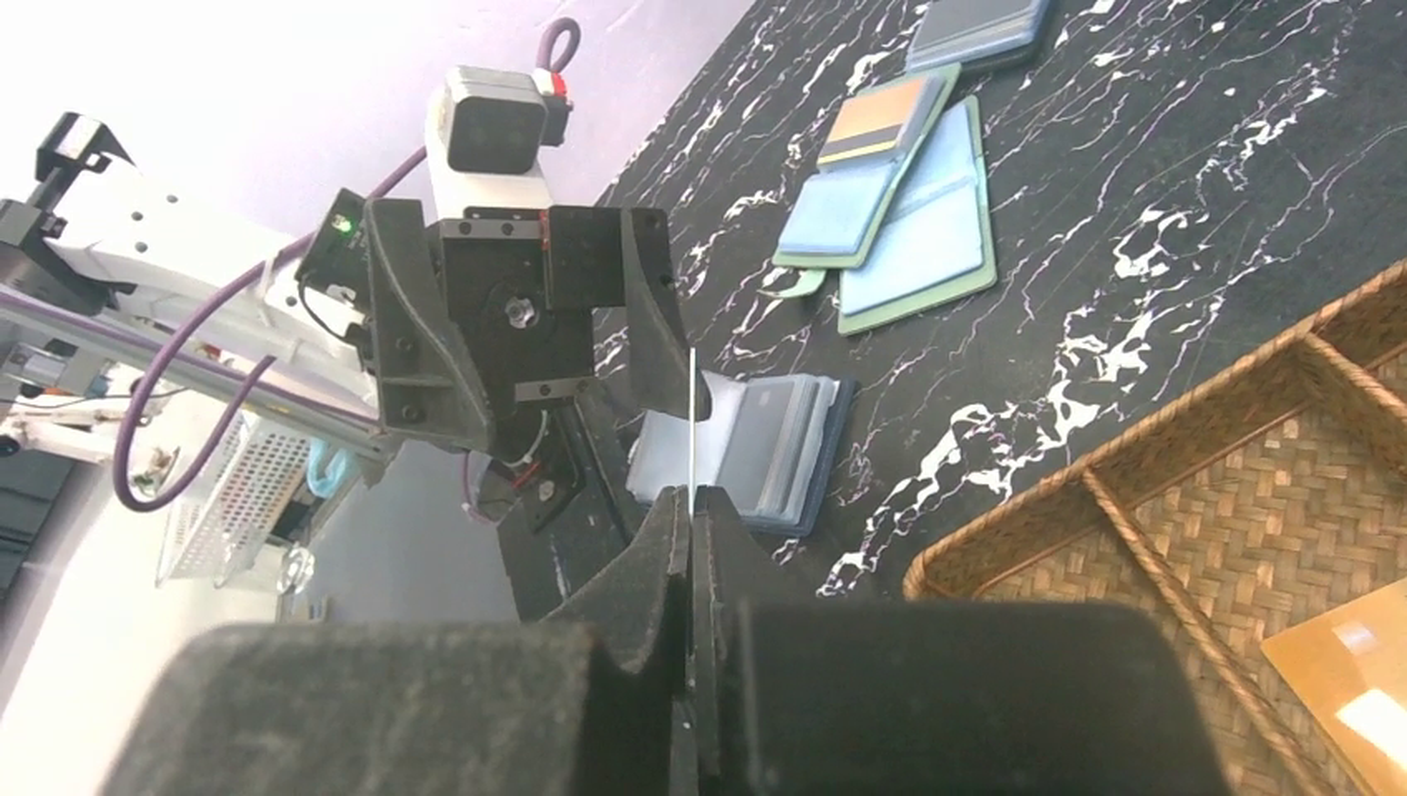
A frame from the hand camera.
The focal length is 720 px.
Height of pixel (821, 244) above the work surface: 1.6 cm
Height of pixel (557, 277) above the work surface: 19.3 cm
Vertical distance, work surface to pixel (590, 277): 17.9 cm
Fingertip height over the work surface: 24.3 cm
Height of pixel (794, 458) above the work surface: 1.8 cm
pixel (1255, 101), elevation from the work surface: 0.0 cm
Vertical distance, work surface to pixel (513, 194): 22.6 cm
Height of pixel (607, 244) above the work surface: 17.9 cm
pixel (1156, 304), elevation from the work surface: 0.0 cm
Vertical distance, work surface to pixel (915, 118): 2.8 cm
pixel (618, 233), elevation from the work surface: 17.7 cm
